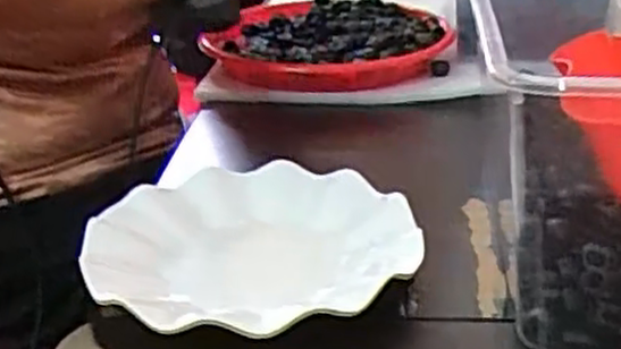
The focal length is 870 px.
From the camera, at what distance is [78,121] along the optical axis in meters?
0.81

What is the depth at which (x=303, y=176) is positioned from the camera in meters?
0.57

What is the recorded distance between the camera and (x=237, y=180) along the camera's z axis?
0.57m

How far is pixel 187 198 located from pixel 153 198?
0.02 metres

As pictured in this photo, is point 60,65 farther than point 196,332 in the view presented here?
Yes

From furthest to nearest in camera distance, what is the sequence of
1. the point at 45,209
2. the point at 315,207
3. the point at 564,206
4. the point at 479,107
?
the point at 45,209, the point at 479,107, the point at 315,207, the point at 564,206

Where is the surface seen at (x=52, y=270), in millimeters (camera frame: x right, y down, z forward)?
(-237, 88, 813)

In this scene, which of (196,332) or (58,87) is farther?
(58,87)

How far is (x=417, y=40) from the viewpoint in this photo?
2.524 feet

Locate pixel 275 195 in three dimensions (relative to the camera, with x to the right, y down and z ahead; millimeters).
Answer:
(-22, 13, 560)

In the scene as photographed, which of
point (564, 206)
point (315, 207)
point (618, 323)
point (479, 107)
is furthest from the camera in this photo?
point (479, 107)

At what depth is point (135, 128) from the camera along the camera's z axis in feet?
2.69

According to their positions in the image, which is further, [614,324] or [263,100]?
[263,100]

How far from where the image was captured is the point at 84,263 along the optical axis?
46.4 centimetres

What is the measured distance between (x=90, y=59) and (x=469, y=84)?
13.77 inches

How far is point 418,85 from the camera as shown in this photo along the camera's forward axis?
0.76 m

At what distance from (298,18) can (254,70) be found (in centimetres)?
14.3

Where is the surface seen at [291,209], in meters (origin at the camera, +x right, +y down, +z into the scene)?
(-0.012, 0.022, 0.549)

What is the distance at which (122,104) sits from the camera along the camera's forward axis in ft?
2.69

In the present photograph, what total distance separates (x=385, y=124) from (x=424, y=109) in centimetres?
3.5

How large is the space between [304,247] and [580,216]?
16.1 centimetres

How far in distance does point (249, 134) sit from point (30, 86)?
0.683 ft

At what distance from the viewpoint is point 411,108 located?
2.407 ft
